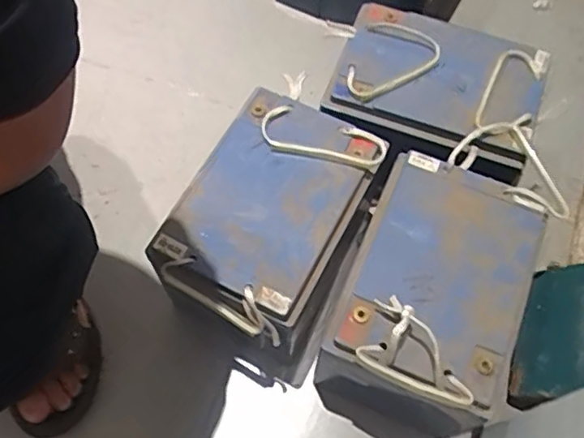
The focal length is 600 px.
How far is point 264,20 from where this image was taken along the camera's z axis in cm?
100.6

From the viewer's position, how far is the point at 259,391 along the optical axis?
69.1 centimetres

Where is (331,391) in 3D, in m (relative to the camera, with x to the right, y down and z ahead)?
(0.044, 0.194, 0.678)

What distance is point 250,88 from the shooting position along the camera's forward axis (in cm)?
93.1

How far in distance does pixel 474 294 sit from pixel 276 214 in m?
0.198

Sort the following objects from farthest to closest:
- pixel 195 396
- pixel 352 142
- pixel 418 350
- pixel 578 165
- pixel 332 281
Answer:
1. pixel 578 165
2. pixel 332 281
3. pixel 195 396
4. pixel 352 142
5. pixel 418 350

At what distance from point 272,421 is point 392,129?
0.350 metres

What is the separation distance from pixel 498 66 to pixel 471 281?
27.0cm

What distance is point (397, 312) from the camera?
1.724ft

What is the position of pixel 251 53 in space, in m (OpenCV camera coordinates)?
(-0.066, -0.264, 0.967)

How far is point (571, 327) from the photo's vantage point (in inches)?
24.93

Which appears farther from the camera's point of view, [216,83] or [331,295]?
[216,83]

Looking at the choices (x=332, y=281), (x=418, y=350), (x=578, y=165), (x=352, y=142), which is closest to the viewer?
(x=418, y=350)

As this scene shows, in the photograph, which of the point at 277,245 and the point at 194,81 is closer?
the point at 277,245

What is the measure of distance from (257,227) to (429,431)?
0.302 m

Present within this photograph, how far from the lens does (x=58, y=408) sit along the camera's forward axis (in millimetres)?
652

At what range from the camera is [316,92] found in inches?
36.59

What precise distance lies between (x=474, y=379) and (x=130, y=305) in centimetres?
40.6

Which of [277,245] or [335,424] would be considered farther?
[335,424]

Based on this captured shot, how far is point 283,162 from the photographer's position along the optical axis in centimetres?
61.1

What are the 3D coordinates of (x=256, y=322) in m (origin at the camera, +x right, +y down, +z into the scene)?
(-0.033, 0.096, 0.563)

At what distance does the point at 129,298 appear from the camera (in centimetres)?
72.5

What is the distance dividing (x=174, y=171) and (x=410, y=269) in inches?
15.07
